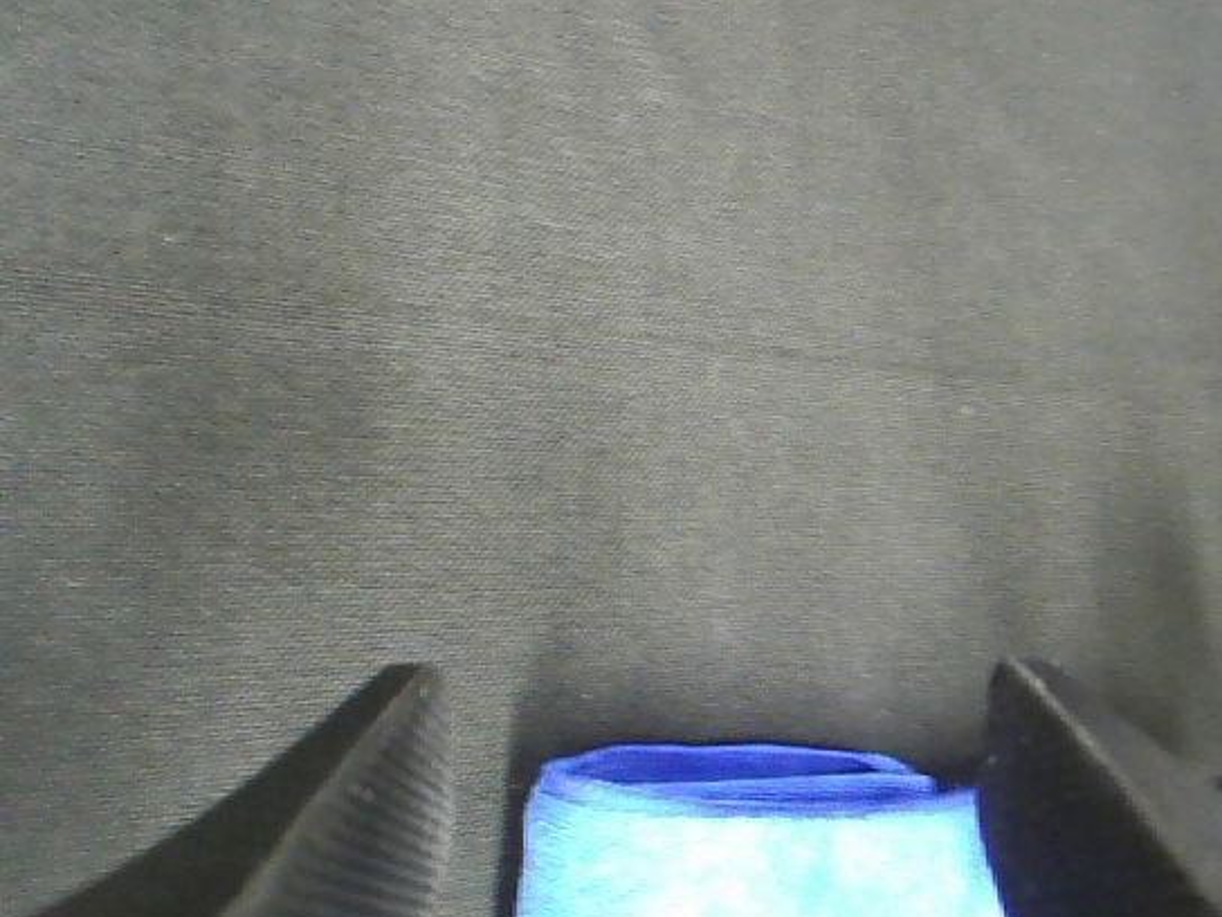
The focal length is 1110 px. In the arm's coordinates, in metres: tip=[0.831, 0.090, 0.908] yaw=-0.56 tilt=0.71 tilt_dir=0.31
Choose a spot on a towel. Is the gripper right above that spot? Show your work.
Towel: at (753, 891)
Spot straight below the gripper: (348, 671)
Error right in the image ≈ 0.087 m
Error up in the image ≈ -0.050 m
Image right, in the arm's axes = (cos(yaw), sin(yaw)) = (cos(-0.56), sin(-0.56)) = (0.847, -0.531)
Image up, in the arm's axes = (-sin(yaw), cos(yaw)) = (0.531, 0.847)
Move = error right × image right + error up × image up = 0.087 × (0.847, -0.531) + (-0.050) × (0.531, 0.847) = (0.047, -0.089) m
New position = tip + move = (0.831, 0.090) + (0.047, -0.089) = (0.878, 0.001) m
Distance to move = √(0.047² + (-0.089)²) = 0.101 m
Lined up (within 0.02 m)? 0.101 ≥ 0.02, so no
